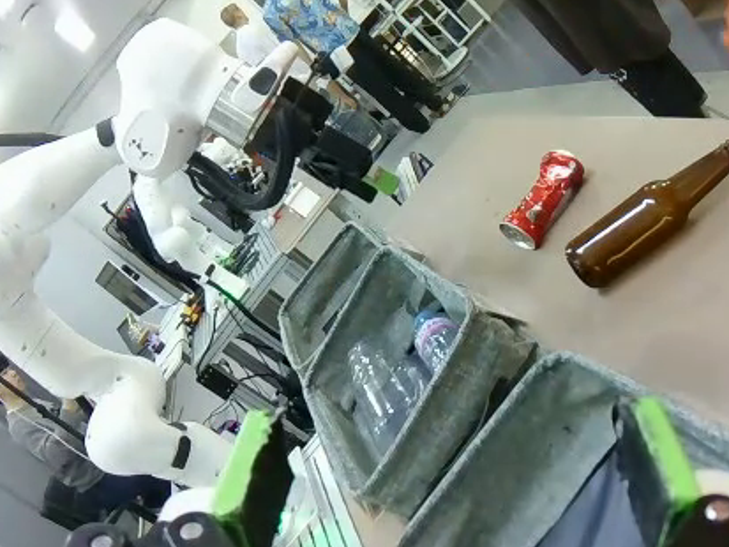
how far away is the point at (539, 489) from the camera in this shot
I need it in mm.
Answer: 480 millimeters.
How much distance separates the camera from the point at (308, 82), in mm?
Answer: 685 millimeters.
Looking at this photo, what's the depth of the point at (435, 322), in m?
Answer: 0.720 meters.
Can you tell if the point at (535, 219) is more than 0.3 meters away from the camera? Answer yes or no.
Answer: Yes.
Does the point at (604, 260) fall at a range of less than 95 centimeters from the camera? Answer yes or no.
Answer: Yes.
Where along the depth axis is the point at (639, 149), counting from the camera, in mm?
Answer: 683 millimeters.
